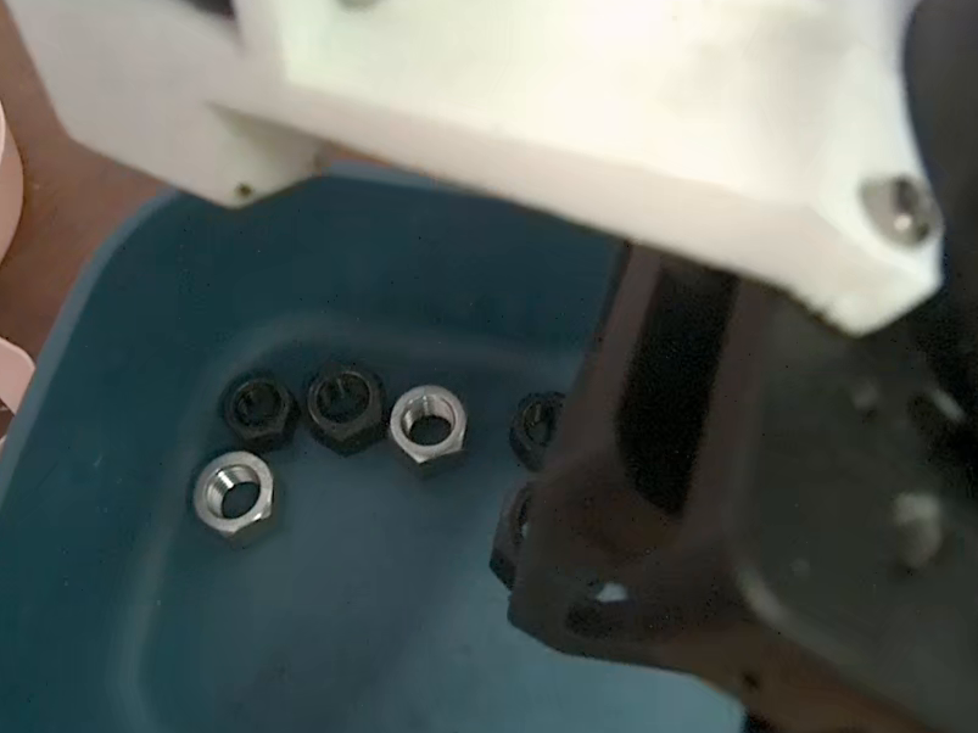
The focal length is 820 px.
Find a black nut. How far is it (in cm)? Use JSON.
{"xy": [345, 404], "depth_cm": 25.8}
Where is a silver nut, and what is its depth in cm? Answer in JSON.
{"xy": [232, 470], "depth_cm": 25.1}
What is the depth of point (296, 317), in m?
0.276
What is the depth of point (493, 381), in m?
0.270
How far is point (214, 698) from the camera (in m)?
0.233
